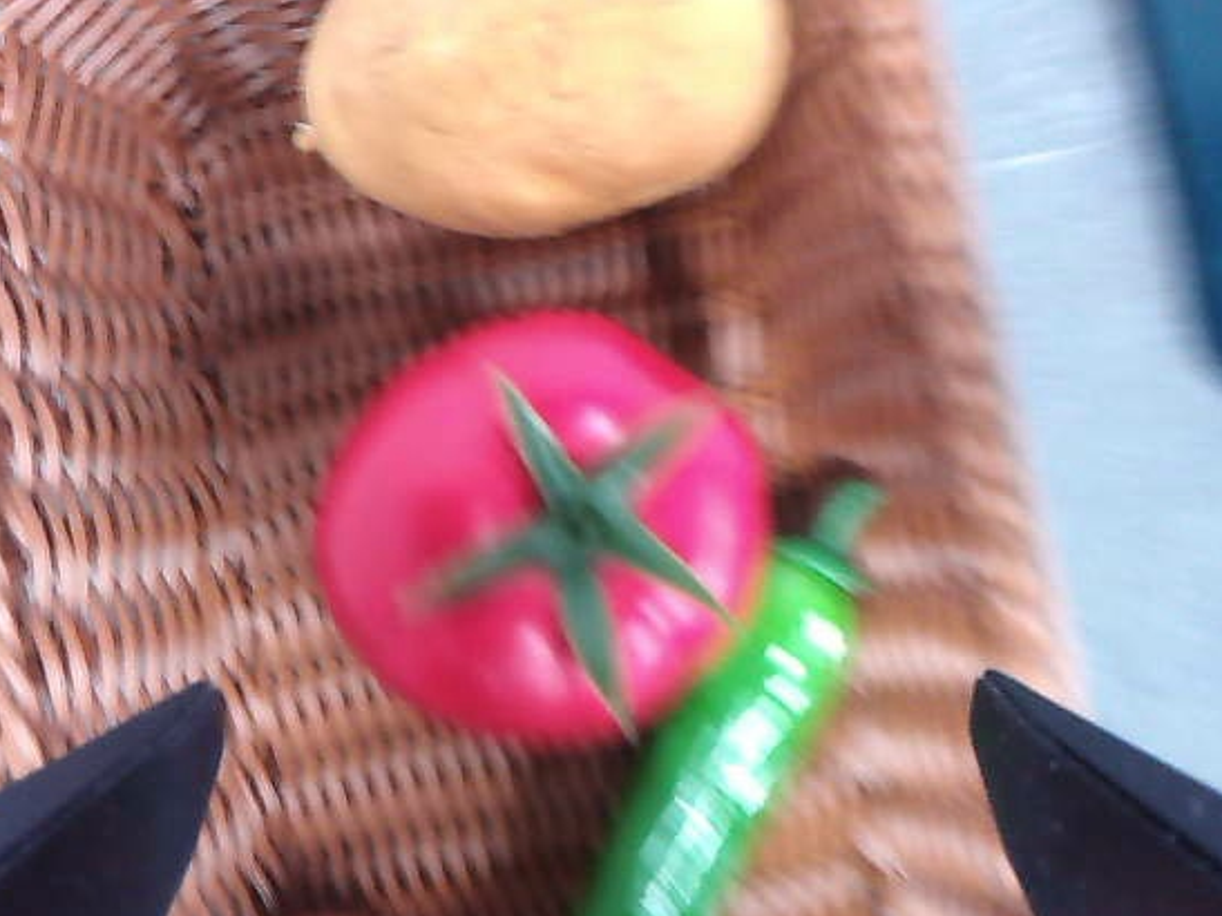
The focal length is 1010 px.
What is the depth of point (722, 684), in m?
0.208
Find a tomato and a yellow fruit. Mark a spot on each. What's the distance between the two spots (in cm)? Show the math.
Tomato: at (434, 492), depth ≈ 16.9 cm
Yellow fruit: at (512, 79), depth ≈ 17.7 cm
Gap across the image ≈ 7.3 cm
Depth gap = 17.7 - 16.9 = 0.8 cm
Straight-line distance = sqrt(gap across the image^2 + depth gap^2) = sqrt(7.3^2 + 0.8^2) = 7.3 cm
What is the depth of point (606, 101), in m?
0.181
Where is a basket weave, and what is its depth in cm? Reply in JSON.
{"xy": [146, 302], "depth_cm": 22.3}
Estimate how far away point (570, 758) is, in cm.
23.7
